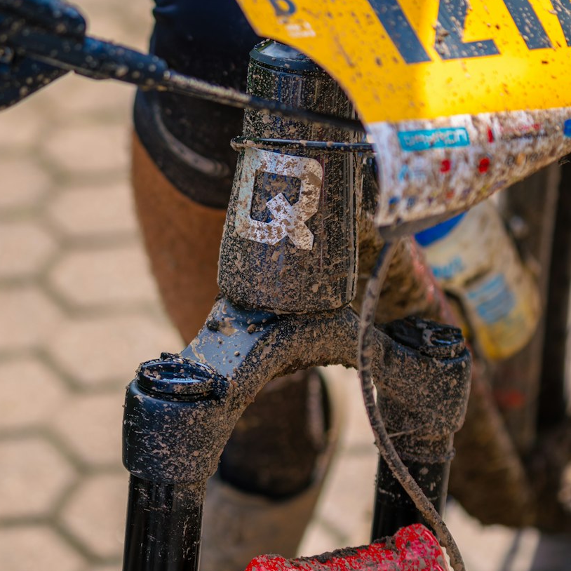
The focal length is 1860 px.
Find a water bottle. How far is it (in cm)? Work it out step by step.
Pixel: (485, 278)
Edge pixels: (455, 217), (520, 347)
Apparent span = √((520 - 455)² + (347 - 217)²) = 145 px
Physical span ≈ 10.7 cm
Distance from the camera = focal length · physical span / apparent span = 1860 · 10.7 / 145 = 137.3 cm
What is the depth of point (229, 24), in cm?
116.9
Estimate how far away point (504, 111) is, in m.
0.885
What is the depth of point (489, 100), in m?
0.882
